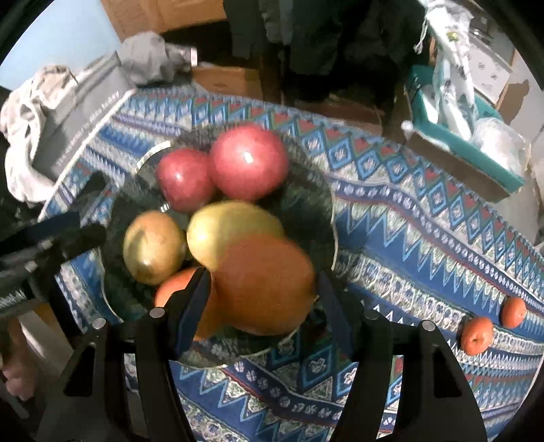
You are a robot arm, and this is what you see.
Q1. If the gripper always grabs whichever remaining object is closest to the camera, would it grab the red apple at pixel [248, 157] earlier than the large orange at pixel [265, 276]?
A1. No.

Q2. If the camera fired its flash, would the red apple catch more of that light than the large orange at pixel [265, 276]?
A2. No.

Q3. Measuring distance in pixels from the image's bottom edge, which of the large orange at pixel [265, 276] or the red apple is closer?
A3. The large orange.

